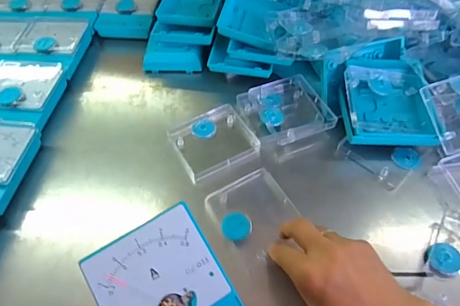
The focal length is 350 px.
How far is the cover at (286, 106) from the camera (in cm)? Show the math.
Opposite edges: (246, 125), (320, 97)
Real size ≈ 11.0 cm
Size in the image = sqrt((320 - 246)^2 + (125 - 97)^2) = 79 px
Distance from the camera = focal length * real size / size in the image = 350 * 11.0 / 79 = 48.7 cm
